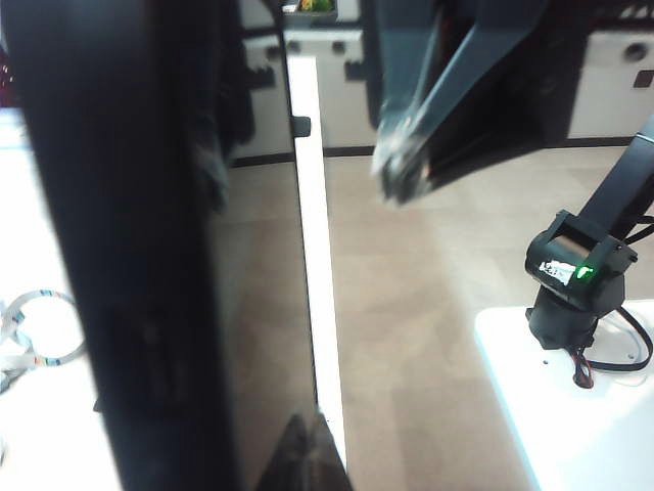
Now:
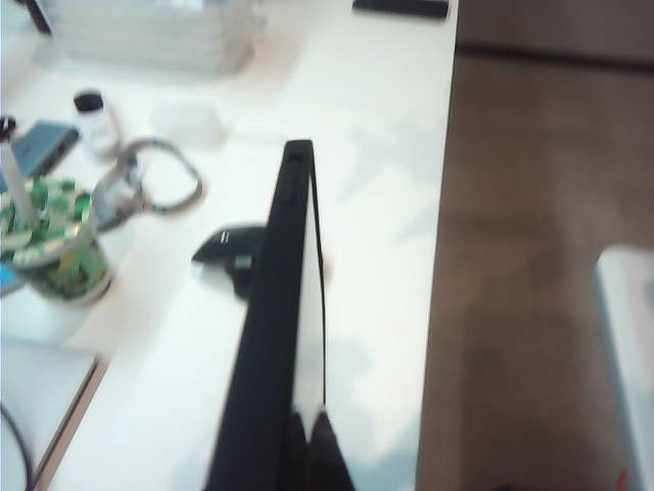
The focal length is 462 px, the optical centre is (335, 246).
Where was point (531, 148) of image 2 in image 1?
[414, 230]
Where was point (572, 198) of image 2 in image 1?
[459, 268]
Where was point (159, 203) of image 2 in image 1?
[53, 356]
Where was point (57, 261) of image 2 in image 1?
out of view
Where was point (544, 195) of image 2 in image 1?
[434, 269]
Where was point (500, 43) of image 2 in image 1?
[367, 146]
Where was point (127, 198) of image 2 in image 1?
[15, 357]
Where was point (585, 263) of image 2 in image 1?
hidden
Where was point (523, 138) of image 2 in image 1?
[405, 223]
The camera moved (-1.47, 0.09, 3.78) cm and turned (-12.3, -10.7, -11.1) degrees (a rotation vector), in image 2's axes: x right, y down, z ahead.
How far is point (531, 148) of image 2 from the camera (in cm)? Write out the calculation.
In image 1: (414, 230)
Lens distortion: small
Corrected for the turn = (414, 230) rotated by (12.3, 10.7, 11.1) degrees = (522, 151)
Shift in x = 522 - 531 = -9 px, too small to triangulate
Estimated depth: about 176.0 cm
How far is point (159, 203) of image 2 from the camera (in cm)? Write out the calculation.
In image 1: (53, 356)
Lens distortion: small
Corrected for the turn = (53, 356) rotated by (12.3, 10.7, 11.1) degrees = (159, 208)
Shift in y = 208 - 203 = 5 px, too small to triangulate
Estimated depth: about 51.1 cm
